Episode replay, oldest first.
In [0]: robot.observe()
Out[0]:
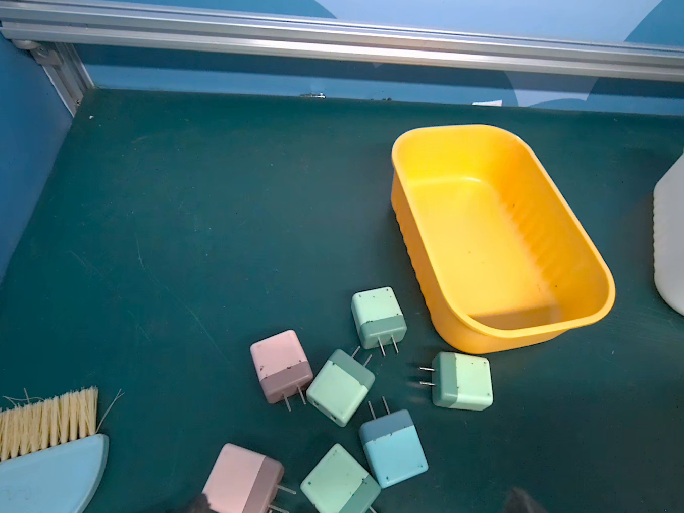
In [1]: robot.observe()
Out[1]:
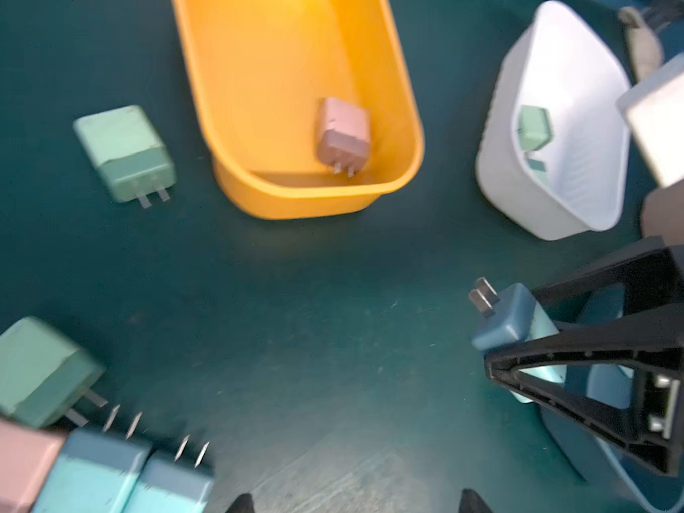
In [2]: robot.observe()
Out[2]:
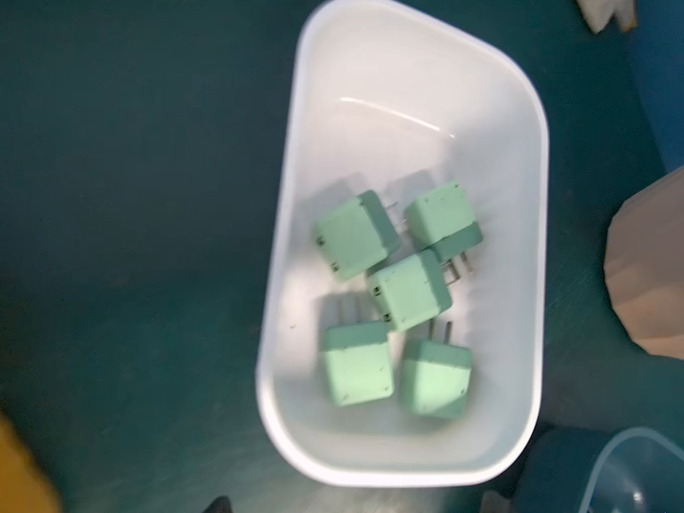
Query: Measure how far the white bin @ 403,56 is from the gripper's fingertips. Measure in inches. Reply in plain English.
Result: 9.0 inches away.
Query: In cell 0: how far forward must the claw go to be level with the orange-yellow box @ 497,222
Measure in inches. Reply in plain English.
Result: Estimated 12.7 inches.
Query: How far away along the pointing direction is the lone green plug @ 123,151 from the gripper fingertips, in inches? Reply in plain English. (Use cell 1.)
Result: About 6.7 inches, forward only.
